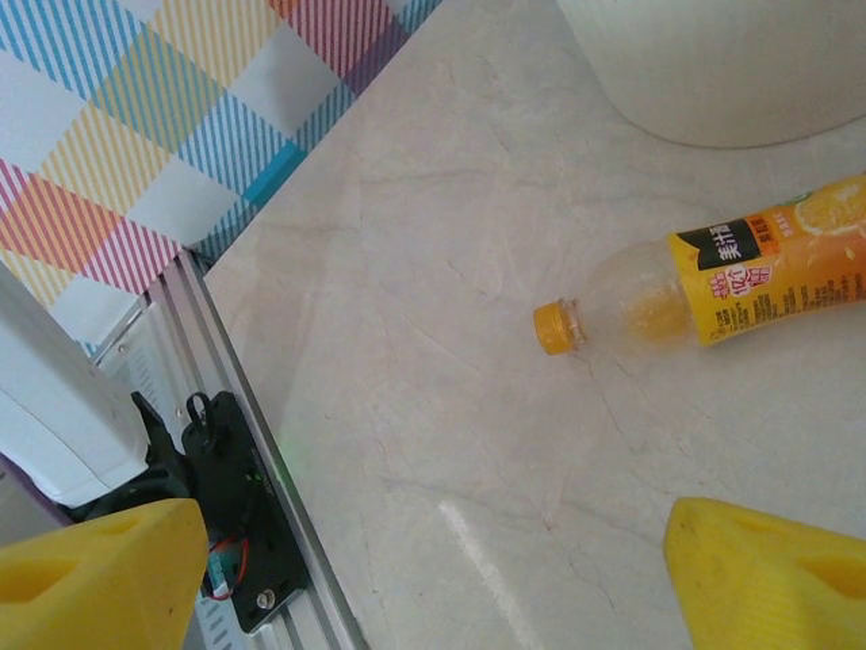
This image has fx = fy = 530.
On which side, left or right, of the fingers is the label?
With respect to the fingers, the label is located on the right.

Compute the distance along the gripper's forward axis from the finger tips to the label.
Moving straight along its axis, the tool tip reaches the level of the label after 164 mm.

